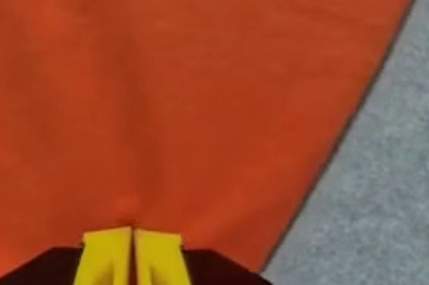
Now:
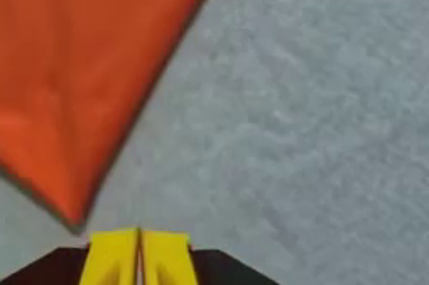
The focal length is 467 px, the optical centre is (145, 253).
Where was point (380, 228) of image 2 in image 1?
out of view
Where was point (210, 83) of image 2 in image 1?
[347, 249]
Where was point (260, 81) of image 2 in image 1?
[408, 252]
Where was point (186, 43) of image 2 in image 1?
[316, 193]
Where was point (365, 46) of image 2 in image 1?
out of view
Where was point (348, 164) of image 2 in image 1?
out of view
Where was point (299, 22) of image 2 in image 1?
out of view
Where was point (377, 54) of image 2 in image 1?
out of view
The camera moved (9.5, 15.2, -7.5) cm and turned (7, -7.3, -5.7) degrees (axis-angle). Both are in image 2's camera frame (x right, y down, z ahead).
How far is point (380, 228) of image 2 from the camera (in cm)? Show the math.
Same point in image 1: out of view, so can't triangulate
Depth by eye ≈ 25.9 cm
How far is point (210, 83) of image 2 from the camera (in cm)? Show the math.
Same point in image 1: (347, 249)
Lens distortion: too large to triangulate
Depth by eye ≈ 29.8 cm
